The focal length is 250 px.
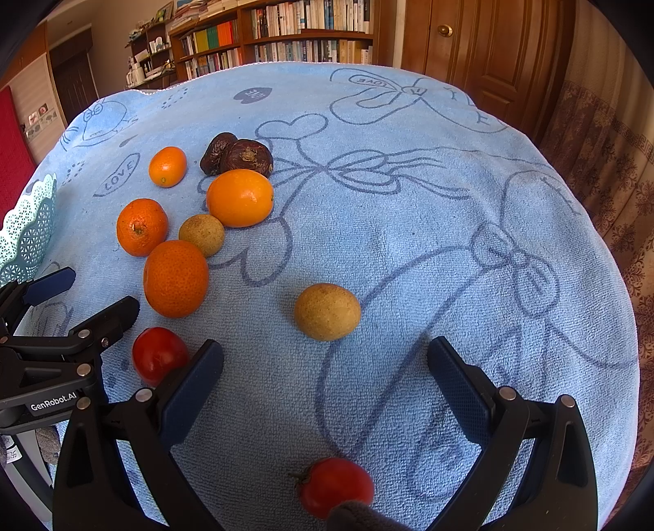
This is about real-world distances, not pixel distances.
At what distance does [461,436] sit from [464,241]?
4.55 inches

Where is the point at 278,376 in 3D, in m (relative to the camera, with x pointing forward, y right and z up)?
(0.103, -0.021, -0.048)

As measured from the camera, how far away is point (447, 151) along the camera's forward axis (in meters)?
0.206

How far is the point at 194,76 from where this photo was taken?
1338mm

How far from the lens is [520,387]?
8.7cm

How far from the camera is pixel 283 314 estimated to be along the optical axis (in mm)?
120

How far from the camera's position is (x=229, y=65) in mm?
1183

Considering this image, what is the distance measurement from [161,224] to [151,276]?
0.058m

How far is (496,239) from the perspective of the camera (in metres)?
0.139

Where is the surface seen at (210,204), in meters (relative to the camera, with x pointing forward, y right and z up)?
(0.139, -0.070, 0.039)

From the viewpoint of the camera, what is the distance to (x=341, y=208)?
6.35 inches

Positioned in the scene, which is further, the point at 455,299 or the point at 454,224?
the point at 454,224

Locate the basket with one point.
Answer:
(29, 232)

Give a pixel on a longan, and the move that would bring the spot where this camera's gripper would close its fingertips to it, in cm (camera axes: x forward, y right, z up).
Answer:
[327, 312], offset (-2.9, 0.0, 1.9)

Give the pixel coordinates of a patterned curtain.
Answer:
(612,163)

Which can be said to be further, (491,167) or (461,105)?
(461,105)

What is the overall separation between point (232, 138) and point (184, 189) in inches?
2.34

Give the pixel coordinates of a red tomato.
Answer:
[335,486]

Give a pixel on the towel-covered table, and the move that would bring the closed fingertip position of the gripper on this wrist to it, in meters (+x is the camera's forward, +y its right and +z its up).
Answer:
[449, 204], offset (0.035, 0.090, 0.084)

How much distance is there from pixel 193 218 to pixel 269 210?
46mm

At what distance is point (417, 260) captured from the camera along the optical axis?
0.450 feet

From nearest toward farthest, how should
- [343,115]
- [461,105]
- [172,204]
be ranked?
[172,204]
[343,115]
[461,105]
